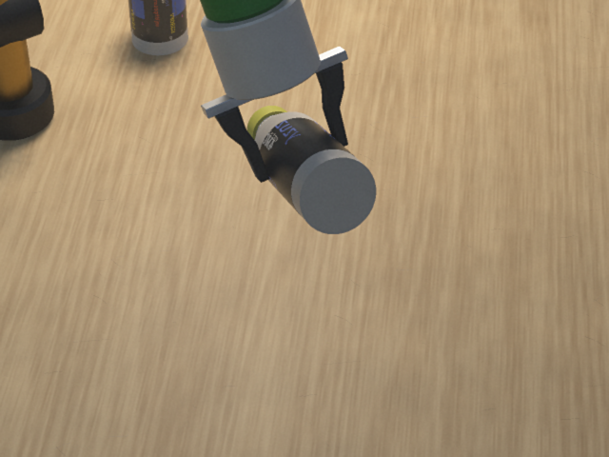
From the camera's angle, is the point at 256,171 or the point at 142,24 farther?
the point at 142,24

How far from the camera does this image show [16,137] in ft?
4.58

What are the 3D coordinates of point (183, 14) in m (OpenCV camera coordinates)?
(-0.114, -0.201, 1.480)

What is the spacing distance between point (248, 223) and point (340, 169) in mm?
472

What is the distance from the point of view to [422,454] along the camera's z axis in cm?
114.8

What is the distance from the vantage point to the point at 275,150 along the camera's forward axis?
2.959 feet

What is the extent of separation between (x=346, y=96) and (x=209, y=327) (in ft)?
1.02

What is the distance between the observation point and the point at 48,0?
155.8cm

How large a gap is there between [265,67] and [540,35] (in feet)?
2.31

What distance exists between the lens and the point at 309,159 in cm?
86.5

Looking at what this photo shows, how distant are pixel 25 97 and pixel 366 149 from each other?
30.6 centimetres

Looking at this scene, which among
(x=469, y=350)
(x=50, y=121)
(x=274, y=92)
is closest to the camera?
(x=274, y=92)

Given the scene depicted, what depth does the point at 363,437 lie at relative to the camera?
1.16 m

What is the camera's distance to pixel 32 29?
4.413ft

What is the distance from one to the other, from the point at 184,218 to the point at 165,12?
0.768 ft

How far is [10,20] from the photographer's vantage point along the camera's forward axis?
1327mm

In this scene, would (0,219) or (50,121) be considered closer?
(0,219)

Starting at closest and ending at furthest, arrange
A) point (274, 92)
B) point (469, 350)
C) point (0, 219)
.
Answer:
point (274, 92) < point (469, 350) < point (0, 219)

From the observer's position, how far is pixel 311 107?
1.44m

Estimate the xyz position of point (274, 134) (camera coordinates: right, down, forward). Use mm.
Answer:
(-17, -54, 914)

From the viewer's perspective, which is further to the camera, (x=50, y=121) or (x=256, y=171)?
(x=50, y=121)

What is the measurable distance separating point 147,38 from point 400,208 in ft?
1.03

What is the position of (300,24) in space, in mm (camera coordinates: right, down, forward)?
(-2, -113, 869)
